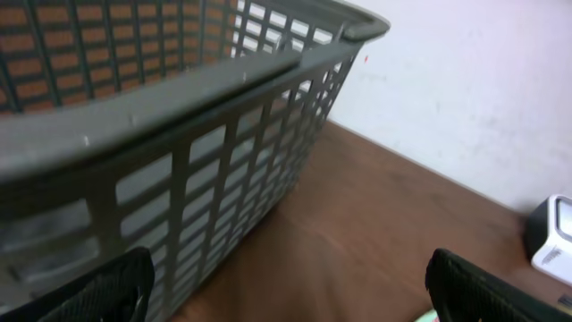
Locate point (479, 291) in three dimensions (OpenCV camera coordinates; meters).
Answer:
(0.046, 0.031, 0.070)

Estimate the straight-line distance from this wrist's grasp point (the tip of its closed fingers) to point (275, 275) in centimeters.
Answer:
28.0

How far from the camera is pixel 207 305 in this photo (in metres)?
0.309

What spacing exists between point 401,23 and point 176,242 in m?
0.568

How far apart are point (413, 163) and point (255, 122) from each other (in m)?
0.557

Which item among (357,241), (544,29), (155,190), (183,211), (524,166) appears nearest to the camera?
(155,190)

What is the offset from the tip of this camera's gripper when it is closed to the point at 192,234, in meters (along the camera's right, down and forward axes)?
(-0.063, 0.015, 0.099)

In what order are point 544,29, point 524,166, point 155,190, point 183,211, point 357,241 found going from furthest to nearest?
1. point 524,166
2. point 544,29
3. point 357,241
4. point 183,211
5. point 155,190

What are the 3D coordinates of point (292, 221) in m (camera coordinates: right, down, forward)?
(0.007, 0.088, 0.430)

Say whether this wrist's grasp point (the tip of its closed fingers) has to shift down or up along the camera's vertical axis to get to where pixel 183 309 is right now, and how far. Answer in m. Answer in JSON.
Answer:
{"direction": "down", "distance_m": 0.120}

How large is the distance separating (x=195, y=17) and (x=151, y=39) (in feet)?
0.233

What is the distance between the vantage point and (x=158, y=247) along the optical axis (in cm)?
16.3

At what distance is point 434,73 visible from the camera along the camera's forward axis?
0.563 metres

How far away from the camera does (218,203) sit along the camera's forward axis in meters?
0.205

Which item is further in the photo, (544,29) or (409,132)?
(409,132)

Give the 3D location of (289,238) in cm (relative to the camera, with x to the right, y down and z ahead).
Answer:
(0.1, 10.7, 40.4)

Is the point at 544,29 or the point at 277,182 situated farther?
the point at 544,29

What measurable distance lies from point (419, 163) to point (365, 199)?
0.224m

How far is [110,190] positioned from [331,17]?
0.319 meters

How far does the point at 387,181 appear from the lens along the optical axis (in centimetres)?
56.9

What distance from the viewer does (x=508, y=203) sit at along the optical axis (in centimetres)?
59.9

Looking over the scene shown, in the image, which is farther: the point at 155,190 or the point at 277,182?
the point at 277,182

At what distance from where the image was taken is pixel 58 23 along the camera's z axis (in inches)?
10.60

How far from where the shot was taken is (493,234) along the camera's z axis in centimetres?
51.6

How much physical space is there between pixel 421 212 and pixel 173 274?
44.6 centimetres

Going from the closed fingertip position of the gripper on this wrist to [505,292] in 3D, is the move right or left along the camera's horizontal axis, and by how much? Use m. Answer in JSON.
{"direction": "right", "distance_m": 0.050}

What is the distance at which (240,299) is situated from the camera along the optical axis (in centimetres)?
32.2
